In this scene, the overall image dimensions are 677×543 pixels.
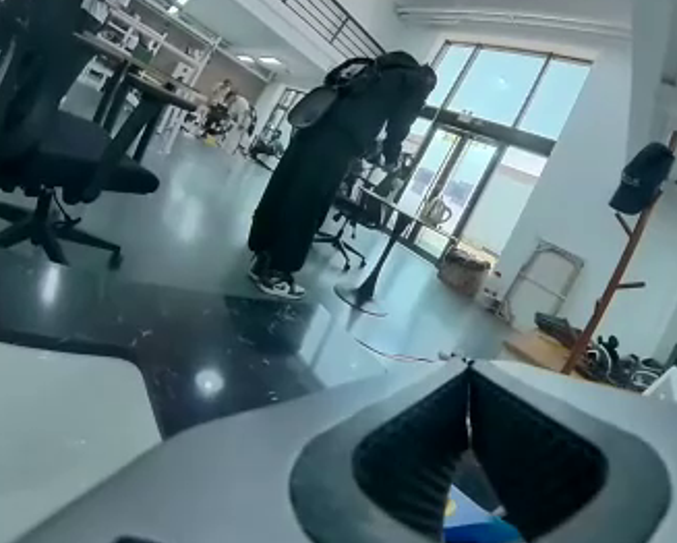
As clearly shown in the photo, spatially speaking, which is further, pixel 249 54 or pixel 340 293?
pixel 249 54

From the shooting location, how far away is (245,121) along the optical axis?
6.47 meters

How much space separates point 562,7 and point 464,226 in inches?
160.50

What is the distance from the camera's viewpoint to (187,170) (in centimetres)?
331.2

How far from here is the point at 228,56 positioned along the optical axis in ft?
20.17

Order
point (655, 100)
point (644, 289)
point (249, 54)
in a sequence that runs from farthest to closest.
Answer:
point (249, 54) > point (644, 289) > point (655, 100)

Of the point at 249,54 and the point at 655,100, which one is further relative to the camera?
the point at 249,54

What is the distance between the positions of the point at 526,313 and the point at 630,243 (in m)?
3.29

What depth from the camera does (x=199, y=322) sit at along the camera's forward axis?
1.259 feet

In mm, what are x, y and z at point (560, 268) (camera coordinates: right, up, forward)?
(2711, -68, 3284)

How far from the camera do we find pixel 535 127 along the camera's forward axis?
3812mm

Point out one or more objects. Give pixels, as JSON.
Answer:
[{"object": "squeegee", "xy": [475, 519]}]

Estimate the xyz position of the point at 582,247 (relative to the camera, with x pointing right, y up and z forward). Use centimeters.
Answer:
(296.6, 18.2, 309.1)

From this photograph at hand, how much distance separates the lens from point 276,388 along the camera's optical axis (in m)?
0.34

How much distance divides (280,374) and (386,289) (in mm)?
2549

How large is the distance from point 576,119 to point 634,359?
382.8 centimetres

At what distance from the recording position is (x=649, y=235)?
2498 mm

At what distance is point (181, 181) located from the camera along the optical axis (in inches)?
114.23
